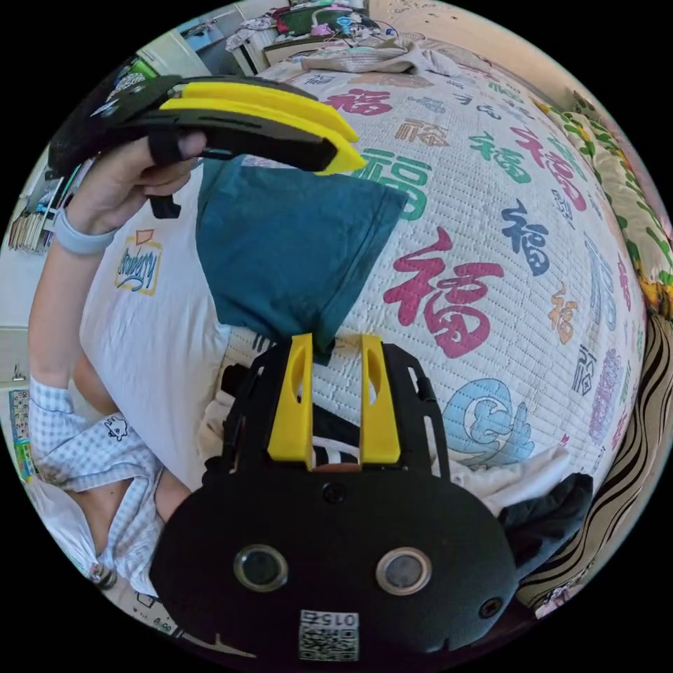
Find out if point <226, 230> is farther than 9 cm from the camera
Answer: Yep
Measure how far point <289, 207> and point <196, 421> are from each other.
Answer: 29.0 cm
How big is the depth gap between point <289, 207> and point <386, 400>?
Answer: 11.2 cm
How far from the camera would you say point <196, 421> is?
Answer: 21.3 cm
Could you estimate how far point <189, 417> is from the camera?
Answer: 21.6 cm
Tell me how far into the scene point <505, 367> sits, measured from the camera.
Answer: 16.1 cm
